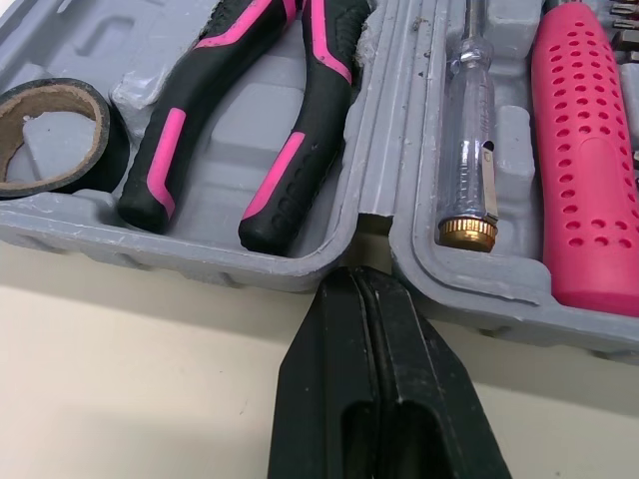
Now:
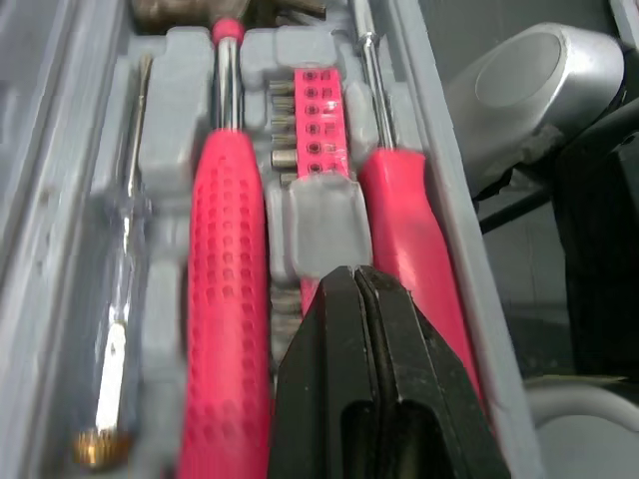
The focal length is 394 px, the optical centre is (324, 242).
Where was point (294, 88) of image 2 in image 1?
out of view
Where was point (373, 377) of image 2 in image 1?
on the gripper
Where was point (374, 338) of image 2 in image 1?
on the gripper
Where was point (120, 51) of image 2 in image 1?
out of view
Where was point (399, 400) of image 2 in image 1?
on the gripper
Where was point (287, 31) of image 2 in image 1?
out of view
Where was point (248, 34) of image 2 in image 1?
out of view
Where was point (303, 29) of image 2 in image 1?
out of view
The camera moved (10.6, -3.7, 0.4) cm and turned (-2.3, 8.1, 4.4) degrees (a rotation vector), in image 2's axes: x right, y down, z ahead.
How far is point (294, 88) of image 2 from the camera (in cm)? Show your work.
Same point in image 1: out of view, so can't triangulate
Depth by eye ≈ 13.0 cm
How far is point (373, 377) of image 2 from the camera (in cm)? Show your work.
Same point in image 1: it moves with the camera, so can't triangulate
Depth by eye ≈ 6.2 cm
